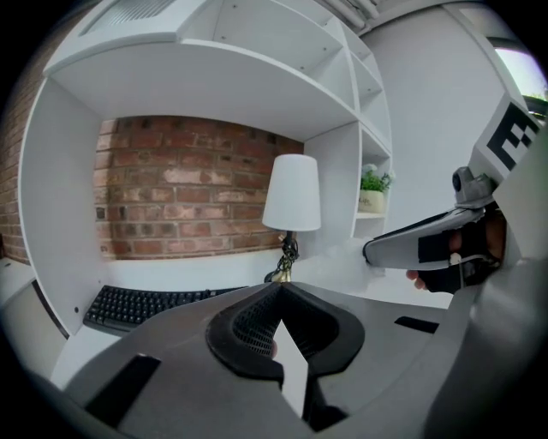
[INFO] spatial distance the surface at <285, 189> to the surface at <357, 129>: 250 mm
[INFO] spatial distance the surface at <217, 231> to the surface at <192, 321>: 426 mm
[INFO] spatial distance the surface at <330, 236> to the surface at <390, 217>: 308 mm
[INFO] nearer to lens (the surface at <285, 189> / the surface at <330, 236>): the surface at <285, 189>
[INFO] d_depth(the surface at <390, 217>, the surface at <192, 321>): 382 mm
